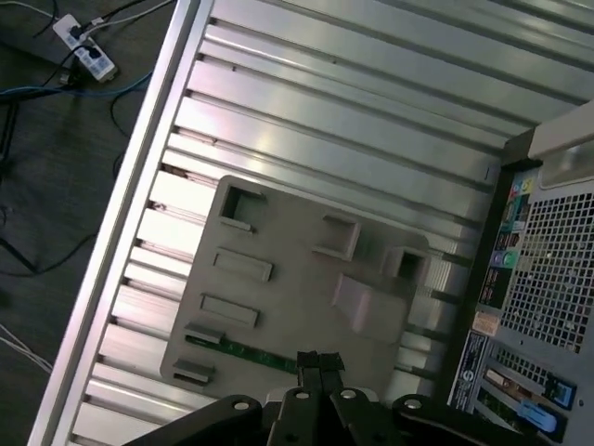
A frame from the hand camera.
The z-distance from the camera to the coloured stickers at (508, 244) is 13.1 inches.
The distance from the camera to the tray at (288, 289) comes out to 14.1 inches.
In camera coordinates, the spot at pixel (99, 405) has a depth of 14.1 inches.
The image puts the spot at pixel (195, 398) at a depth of 14.1 inches.
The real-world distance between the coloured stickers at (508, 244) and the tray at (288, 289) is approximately 8.2 inches.
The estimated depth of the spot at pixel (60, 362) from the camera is 14.0 inches.
